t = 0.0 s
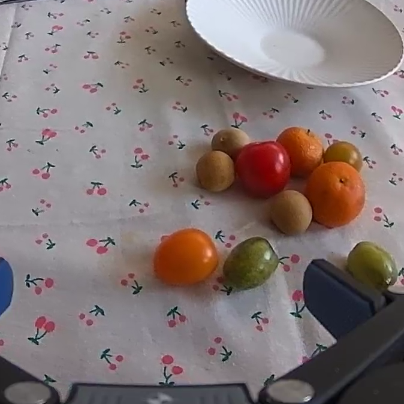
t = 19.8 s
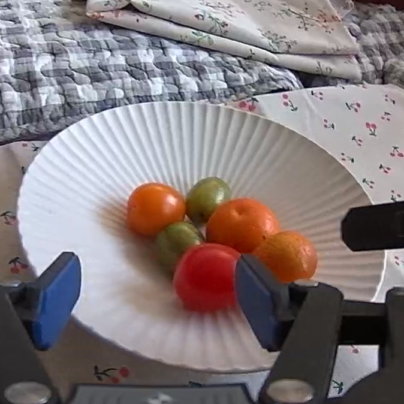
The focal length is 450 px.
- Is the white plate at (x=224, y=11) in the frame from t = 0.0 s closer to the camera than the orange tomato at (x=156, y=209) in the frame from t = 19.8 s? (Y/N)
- N
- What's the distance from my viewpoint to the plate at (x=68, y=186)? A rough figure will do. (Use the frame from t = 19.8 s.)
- 267 millimetres
